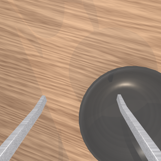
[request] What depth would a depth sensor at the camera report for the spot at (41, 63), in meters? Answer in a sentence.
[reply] The spot at (41, 63) lies at roughly 0.190 m from the camera.
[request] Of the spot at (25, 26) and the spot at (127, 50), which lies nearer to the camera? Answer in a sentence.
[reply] Out of the spot at (25, 26) and the spot at (127, 50), closest to the camera is the spot at (127, 50).
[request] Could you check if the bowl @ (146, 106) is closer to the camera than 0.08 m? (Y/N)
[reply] N.
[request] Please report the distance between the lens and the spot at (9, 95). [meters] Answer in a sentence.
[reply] The spot at (9, 95) sits 0.201 m from the camera.
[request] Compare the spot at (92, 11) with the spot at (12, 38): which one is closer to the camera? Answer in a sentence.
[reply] Looking at the spot at (92, 11) and the spot at (12, 38), the camera sits closer to the spot at (92, 11).
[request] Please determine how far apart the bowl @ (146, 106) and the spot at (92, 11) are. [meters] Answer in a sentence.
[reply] The Euclidean distance from the bowl @ (146, 106) to the spot at (92, 11) measures 0.189 m.
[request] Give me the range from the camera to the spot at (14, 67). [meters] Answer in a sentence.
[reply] Relative to the camera, the spot at (14, 67) sits at a depth of 0.201 m.
